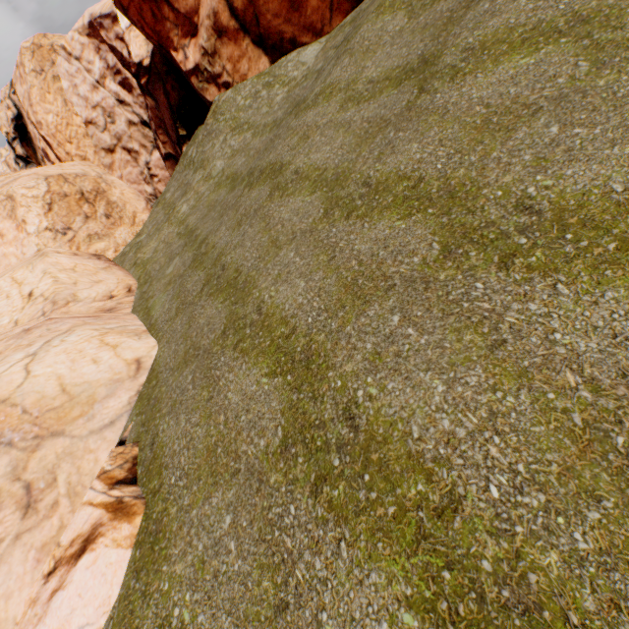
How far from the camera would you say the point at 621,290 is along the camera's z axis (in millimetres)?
2670

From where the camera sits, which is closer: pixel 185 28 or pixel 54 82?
pixel 185 28

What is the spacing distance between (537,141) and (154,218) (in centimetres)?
2181

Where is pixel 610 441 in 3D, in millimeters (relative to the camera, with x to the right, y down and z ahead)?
(2120, 911, 2250)

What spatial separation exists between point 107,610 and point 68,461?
3.85 metres

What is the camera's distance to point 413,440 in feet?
9.53

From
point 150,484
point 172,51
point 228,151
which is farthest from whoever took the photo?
point 172,51

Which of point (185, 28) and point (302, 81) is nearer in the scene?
point (302, 81)

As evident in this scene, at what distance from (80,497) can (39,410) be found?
271 cm

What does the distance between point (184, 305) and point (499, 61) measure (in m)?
8.80

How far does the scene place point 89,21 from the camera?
41750 millimetres

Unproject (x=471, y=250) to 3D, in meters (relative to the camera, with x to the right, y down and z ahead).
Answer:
(1.86, -0.76, 3.72)

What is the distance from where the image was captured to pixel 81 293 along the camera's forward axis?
1376cm

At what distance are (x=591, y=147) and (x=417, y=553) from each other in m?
4.47

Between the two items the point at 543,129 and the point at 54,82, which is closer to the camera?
the point at 543,129

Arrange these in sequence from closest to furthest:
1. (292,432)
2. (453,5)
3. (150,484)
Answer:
(292,432) → (150,484) → (453,5)

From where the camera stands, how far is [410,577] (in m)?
2.39

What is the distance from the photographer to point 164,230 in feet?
57.7

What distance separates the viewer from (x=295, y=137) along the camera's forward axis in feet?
32.2

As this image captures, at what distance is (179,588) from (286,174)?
8.68 metres

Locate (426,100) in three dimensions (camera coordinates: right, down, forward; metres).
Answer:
(2.14, -4.09, 6.02)

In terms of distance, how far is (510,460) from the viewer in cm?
246

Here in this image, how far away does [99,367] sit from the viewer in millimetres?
8336
